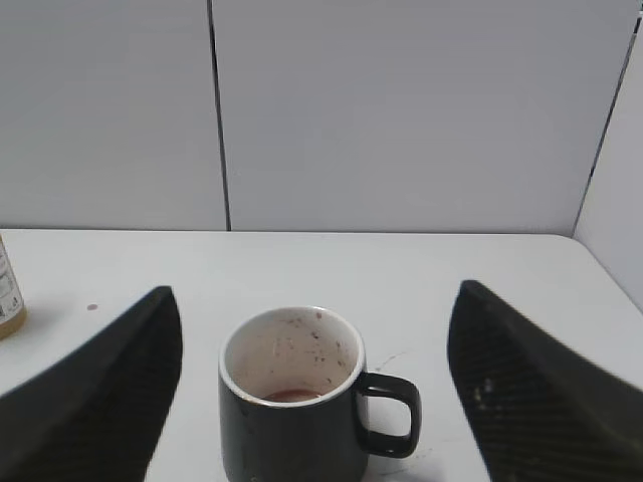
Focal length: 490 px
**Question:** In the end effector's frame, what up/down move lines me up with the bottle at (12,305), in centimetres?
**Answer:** Down 15.8 centimetres.

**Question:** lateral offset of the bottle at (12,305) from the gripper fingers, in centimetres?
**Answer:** Left 24.7 centimetres.

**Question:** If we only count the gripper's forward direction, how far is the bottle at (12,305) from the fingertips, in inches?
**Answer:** 9.9 inches.

